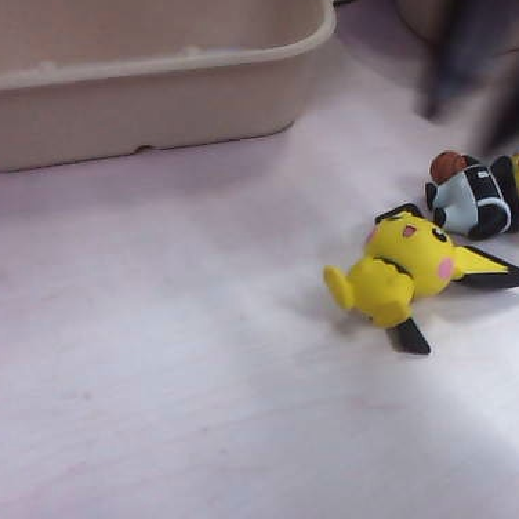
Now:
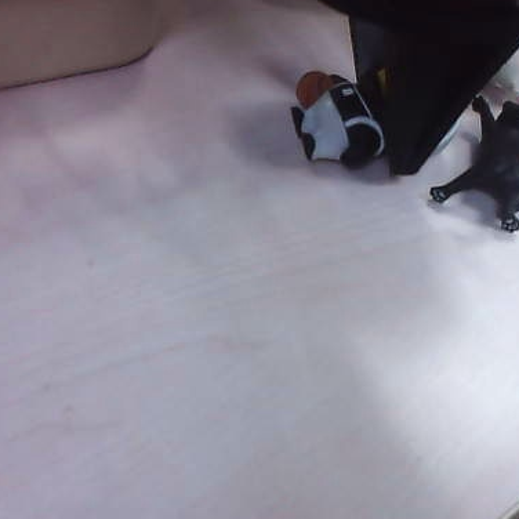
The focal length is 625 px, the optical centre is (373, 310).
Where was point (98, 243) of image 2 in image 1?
[250, 298]
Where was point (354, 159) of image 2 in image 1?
[480, 235]
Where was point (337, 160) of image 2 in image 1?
[465, 235]
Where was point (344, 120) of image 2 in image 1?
[476, 200]
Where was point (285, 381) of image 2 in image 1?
[417, 445]
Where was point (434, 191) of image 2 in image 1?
out of view
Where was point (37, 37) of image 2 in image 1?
[207, 109]
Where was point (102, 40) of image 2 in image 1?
[259, 114]
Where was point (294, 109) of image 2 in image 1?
[428, 185]
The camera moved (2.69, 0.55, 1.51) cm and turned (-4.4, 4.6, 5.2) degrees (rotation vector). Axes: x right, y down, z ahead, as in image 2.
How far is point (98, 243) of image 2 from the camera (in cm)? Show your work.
Same point in image 1: (250, 298)
Lens distortion: small
With the camera's turn undone = (250, 298) rotated by (4.4, -4.6, -5.2) degrees = (194, 263)
Shift in x = 194 - 98 = 96 px
Pixels from centre = 194 - 373 = -179 px
Depth = (focal length × move right - pixels from centre × move ahead) / shift = (625 × 2.69 - (-179) × 1.51) / 96 = (1681.25 - (-270.29)) / 96 = 1951.54 / 96 = 20.3 cm
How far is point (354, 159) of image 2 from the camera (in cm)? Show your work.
Same point in image 1: (480, 235)
Lens distortion: small
With the camera's turn undone = (480, 235) rotated by (4.4, -4.6, -5.2) degrees = (421, 180)
Shift in x = 421 - 354 = 67 px
Pixels from centre = 421 - 373 = 48 px
Depth = (focal length × move right - pixels from centre × move ahead) / shift = (625 × 2.69 - 48 × 1.51) / 67 = (1681.25 - 72.48) / 67 = 1608.77 / 67 = 24.0 cm
